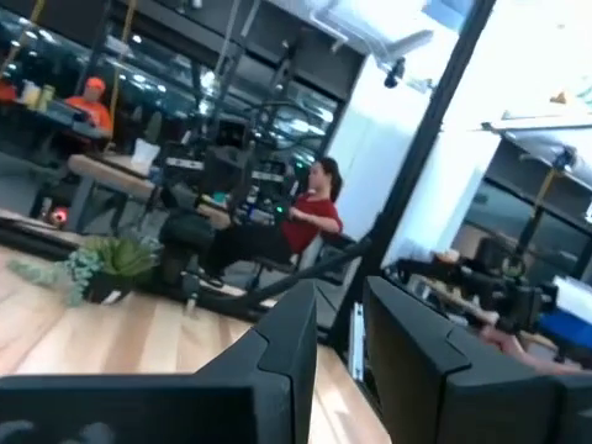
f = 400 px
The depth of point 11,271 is 0.59 m.
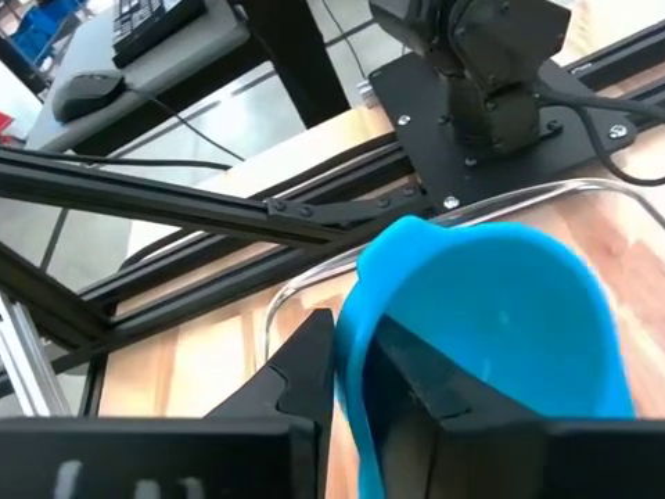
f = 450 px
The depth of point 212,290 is 0.36 m.
